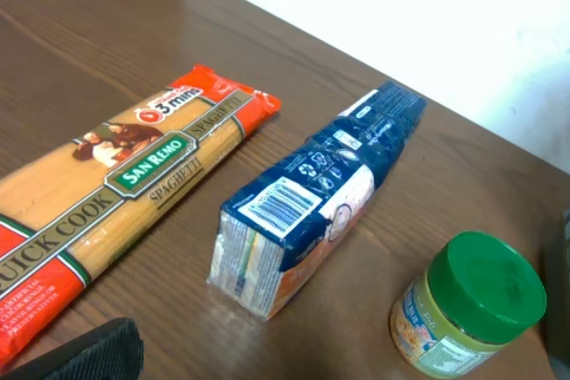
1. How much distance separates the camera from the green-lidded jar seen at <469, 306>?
21.3 cm.
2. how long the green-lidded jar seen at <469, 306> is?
9.9 cm.
